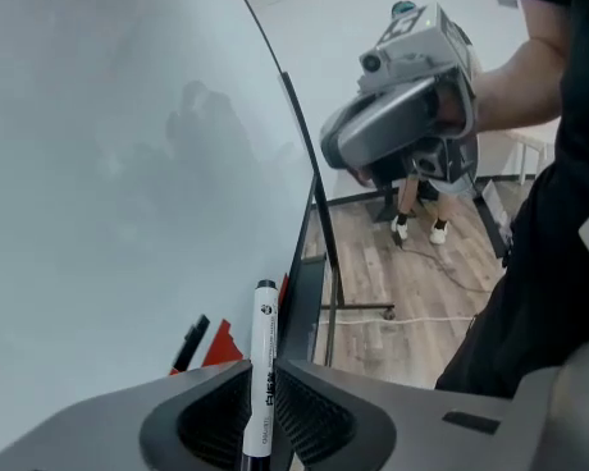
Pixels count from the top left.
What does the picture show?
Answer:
A gripper holds a white marker beside a large whiteboard, while a person holds another handheld device over a wood-look floor.
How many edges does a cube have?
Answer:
A cube has 12 edges.
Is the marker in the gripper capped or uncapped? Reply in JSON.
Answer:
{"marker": "capped"}
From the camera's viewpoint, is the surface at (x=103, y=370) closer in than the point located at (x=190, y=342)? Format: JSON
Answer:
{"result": true}
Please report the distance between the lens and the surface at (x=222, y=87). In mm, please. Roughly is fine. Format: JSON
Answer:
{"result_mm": 176}
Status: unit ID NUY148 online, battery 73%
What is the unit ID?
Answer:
NUY148
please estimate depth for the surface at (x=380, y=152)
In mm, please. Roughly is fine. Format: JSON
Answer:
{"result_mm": 112}
